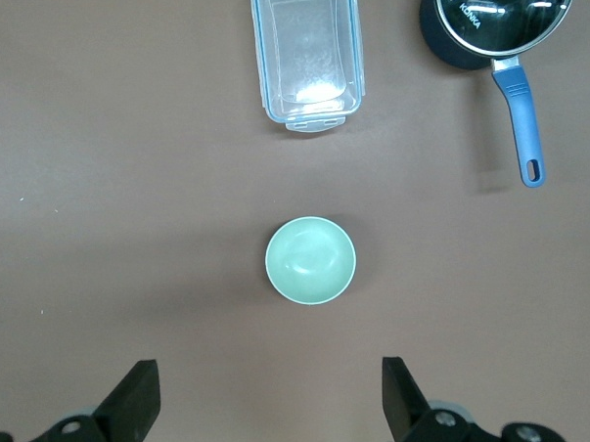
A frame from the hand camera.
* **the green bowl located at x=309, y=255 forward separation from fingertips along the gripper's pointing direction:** 44.3 centimeters.
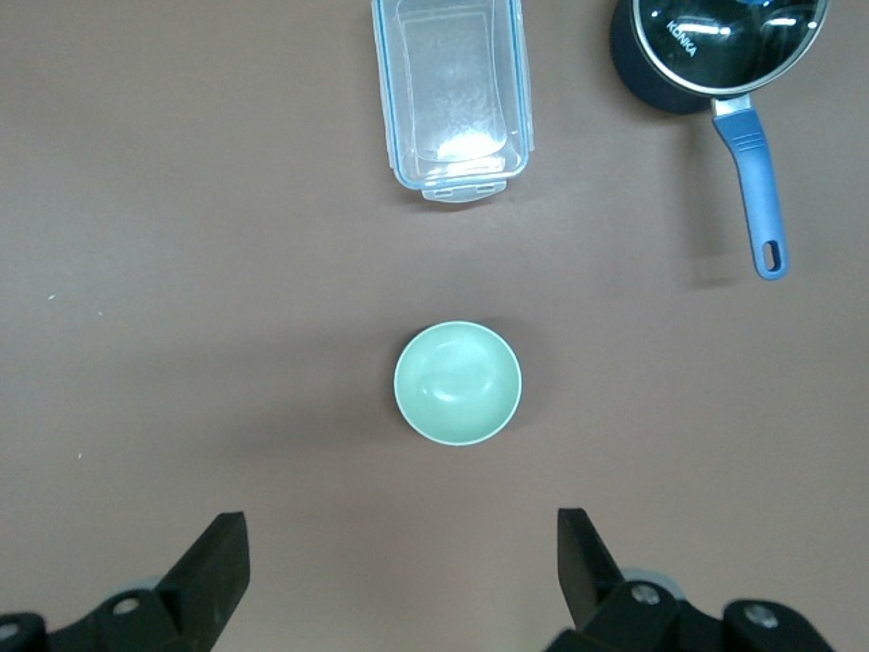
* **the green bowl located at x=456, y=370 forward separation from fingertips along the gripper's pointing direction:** 43.3 centimeters.
